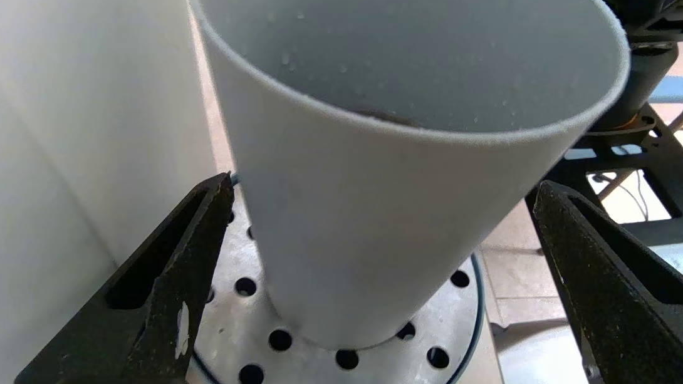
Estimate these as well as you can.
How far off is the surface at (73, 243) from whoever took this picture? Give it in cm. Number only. 8.2
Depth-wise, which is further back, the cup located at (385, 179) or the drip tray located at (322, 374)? drip tray
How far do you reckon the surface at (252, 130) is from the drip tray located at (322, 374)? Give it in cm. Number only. 10.1
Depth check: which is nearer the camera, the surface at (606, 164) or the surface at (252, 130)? surface at (252, 130)
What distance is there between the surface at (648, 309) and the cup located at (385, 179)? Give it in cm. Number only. 5.6
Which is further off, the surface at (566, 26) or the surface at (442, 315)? surface at (442, 315)
